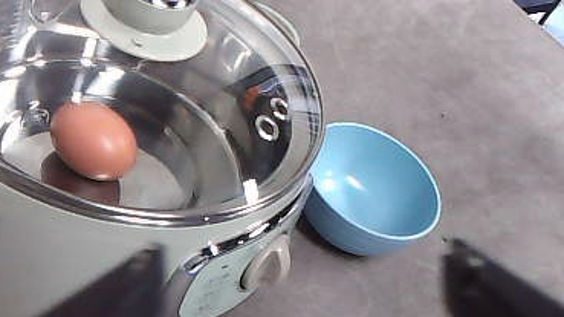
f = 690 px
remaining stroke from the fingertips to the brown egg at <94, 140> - 27.0 cm.
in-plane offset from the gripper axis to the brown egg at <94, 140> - 12.6 cm to the left; 8.3 cm down.
